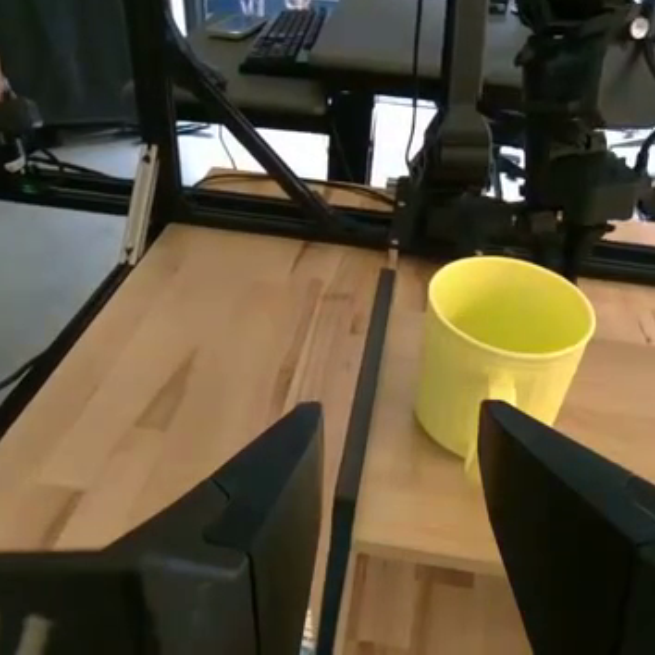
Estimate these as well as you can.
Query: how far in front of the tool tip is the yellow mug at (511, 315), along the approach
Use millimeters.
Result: Approximately 234 mm
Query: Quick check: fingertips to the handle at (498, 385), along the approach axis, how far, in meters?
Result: Approximately 0.156 m
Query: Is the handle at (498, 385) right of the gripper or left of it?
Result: Right
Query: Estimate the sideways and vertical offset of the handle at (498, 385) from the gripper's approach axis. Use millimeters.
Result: 57 mm to the right, then 69 mm down
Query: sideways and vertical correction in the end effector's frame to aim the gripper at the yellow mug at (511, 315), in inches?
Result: 3.2 in to the right, then 2.5 in down
